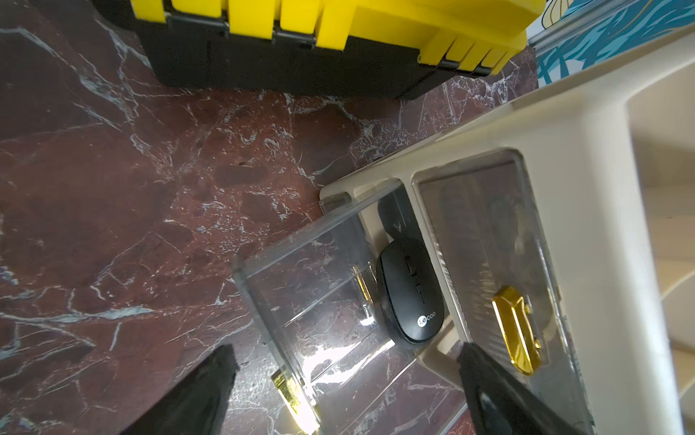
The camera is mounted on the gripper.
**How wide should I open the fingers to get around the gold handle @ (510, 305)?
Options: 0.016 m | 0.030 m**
0.016 m

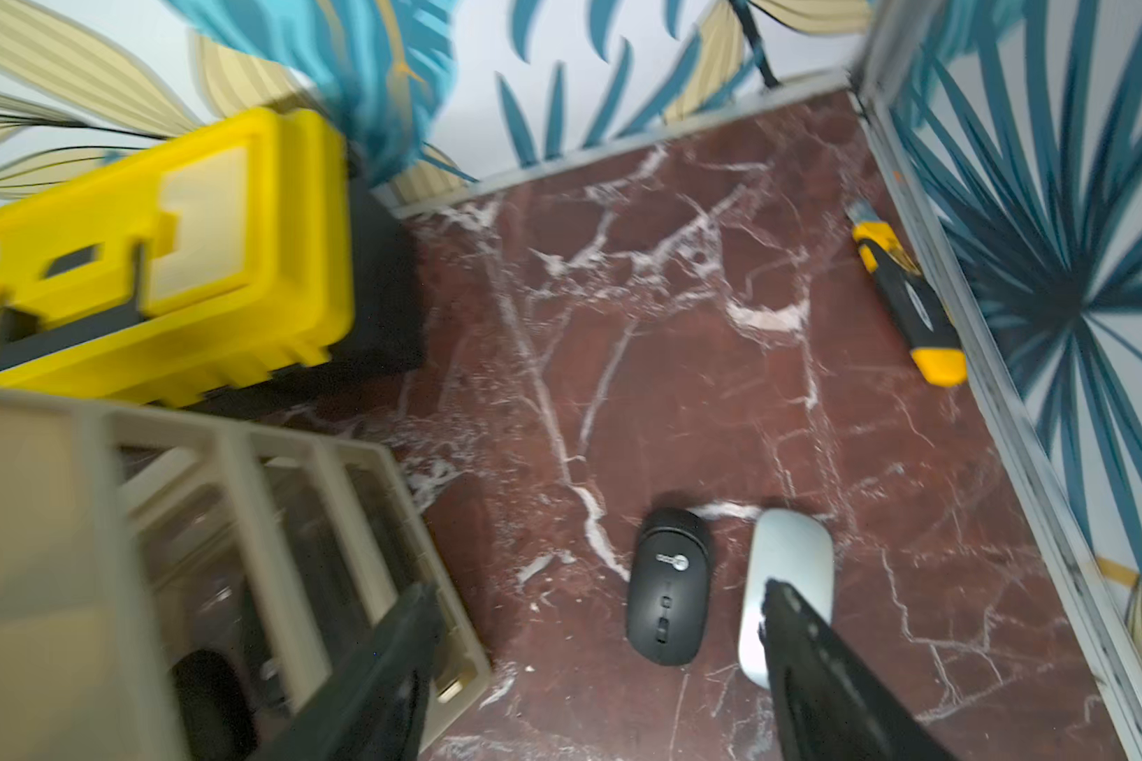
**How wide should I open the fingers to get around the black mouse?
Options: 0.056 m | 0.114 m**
0.056 m

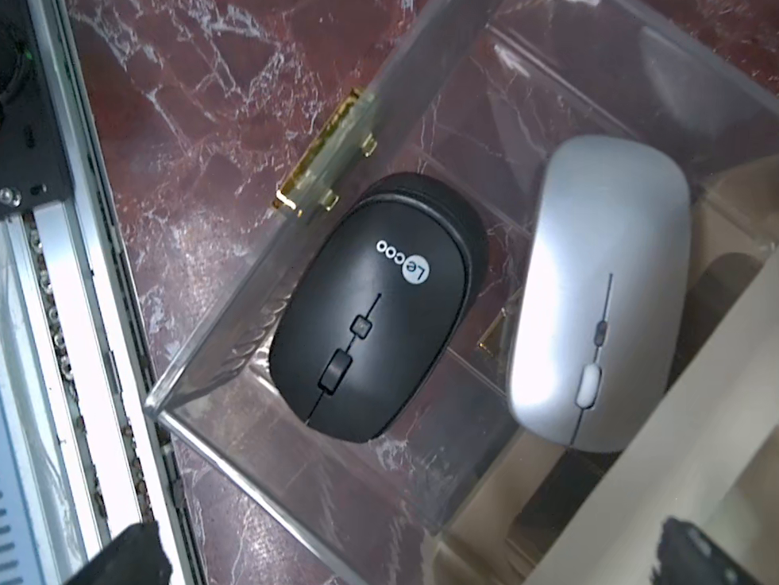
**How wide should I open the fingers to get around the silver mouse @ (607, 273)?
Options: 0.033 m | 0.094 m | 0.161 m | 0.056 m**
0.056 m

